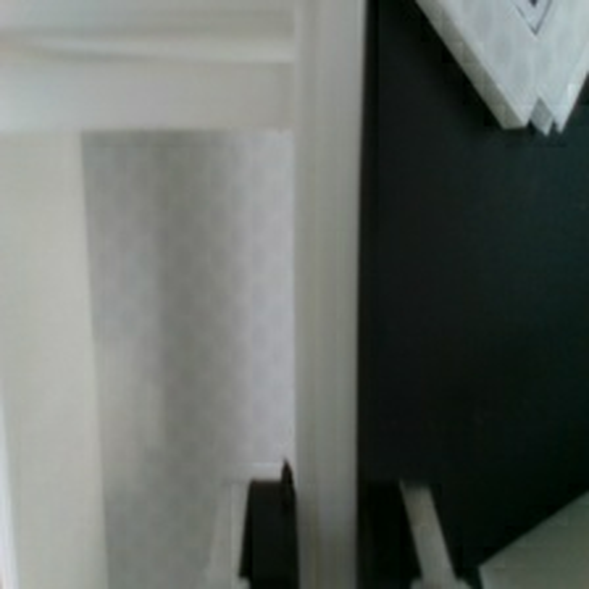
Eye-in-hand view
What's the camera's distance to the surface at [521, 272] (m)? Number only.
0.133

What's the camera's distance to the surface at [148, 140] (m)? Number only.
0.120

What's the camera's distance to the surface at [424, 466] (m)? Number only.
0.139

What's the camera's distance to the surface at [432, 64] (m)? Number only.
0.124

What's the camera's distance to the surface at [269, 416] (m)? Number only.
0.128

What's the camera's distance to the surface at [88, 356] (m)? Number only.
0.128

